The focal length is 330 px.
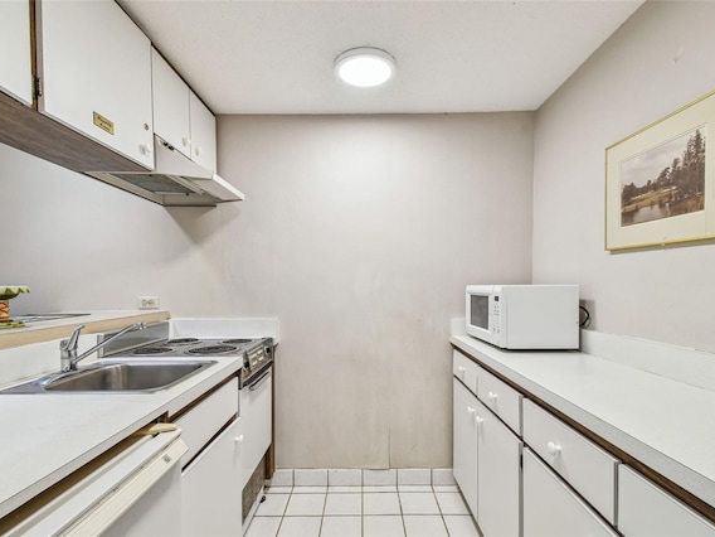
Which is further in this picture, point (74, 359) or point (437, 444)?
point (437, 444)

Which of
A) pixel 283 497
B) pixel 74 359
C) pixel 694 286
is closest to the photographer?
pixel 694 286

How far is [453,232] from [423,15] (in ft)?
3.87

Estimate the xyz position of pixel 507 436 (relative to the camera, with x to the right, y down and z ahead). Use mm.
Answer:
(599, 668, 1314)

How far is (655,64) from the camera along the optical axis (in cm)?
124

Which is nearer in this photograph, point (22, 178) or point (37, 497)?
point (37, 497)

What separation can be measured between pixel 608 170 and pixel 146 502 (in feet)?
6.72

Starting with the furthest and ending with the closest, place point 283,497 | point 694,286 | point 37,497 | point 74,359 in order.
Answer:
point 283,497, point 74,359, point 694,286, point 37,497

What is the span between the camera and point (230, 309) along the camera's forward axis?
2160 millimetres

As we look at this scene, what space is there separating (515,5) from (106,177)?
79.1 inches

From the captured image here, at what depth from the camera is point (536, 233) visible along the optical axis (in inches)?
82.3

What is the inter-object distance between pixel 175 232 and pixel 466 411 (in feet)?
6.76

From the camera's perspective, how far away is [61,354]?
131cm

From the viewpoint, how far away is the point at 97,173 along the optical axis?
1.64 m

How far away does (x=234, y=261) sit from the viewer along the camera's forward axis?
7.10 ft

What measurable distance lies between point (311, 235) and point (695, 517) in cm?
192

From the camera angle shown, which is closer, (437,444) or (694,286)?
(694,286)

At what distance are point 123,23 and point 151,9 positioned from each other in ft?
0.39

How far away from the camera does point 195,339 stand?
2053 mm

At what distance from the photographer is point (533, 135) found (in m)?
2.13

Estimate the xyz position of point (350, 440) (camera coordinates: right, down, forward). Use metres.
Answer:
(-0.04, 1.10, 2.14)

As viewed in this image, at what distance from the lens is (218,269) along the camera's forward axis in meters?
2.16

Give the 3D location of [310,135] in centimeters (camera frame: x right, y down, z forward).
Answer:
(-30, -86, 215)
